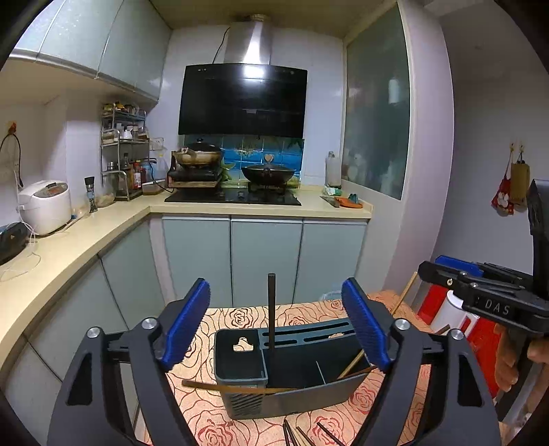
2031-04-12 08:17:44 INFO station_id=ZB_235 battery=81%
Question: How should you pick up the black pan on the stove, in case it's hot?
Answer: By its handle

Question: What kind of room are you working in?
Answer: You are in a kitchen with pale blue-grey cabinets and a cream countertop.

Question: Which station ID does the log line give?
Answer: ZB_235

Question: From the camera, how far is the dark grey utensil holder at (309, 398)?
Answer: 220 millimeters

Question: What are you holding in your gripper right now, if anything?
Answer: Nothing

